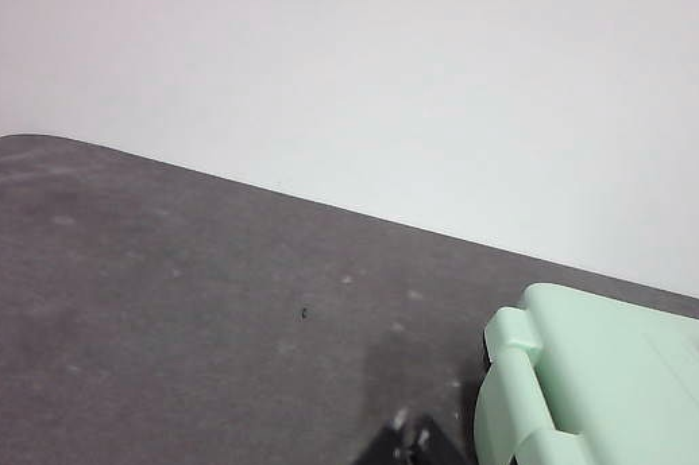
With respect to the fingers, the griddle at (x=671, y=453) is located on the right.
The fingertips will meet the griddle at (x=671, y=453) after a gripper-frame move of 11.3 cm right, 9.1 cm down and 12.3 cm forward.
